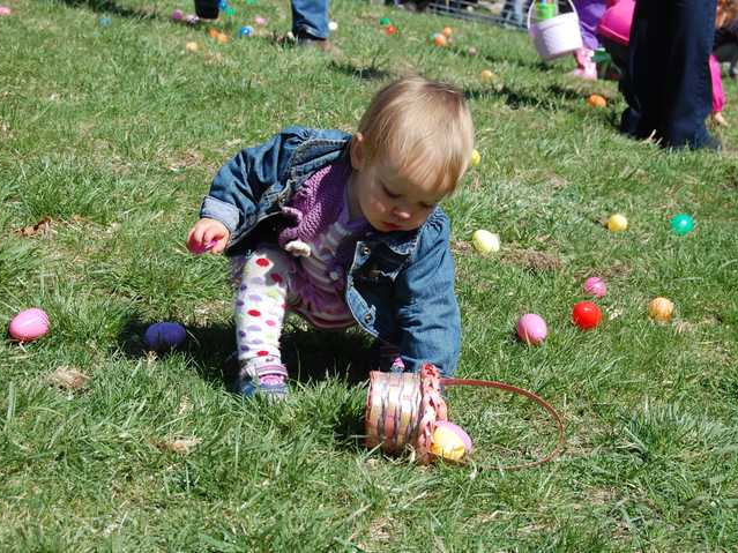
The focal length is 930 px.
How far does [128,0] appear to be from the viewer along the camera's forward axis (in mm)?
8464

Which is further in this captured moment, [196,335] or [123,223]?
[123,223]

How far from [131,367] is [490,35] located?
9.83m

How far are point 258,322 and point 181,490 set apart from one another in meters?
0.64

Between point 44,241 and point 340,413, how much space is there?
1.66m

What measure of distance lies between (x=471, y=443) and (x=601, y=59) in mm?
7165

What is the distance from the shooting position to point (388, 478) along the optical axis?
2.54m

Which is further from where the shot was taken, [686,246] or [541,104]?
[541,104]

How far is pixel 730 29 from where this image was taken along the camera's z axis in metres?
12.0

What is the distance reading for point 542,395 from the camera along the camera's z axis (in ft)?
10.3

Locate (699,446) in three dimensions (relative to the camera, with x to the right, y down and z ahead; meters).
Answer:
(1.03, 0.53, 2.89)

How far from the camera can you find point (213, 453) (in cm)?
249

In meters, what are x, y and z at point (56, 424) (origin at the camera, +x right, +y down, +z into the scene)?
(-0.85, 0.40, 2.53)

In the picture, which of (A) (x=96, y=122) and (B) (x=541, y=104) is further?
(B) (x=541, y=104)

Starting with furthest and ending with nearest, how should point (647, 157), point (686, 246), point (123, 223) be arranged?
point (647, 157), point (686, 246), point (123, 223)

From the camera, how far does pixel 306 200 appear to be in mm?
2938

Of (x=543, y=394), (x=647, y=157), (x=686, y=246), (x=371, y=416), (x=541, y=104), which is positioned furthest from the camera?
(x=541, y=104)

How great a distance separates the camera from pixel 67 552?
2.06 metres

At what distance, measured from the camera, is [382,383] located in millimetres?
2605

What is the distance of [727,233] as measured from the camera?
494 centimetres

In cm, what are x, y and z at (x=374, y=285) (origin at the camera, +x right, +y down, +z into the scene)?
(2, 3, 298)

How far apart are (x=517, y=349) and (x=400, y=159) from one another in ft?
3.64

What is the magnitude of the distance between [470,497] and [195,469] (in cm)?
75
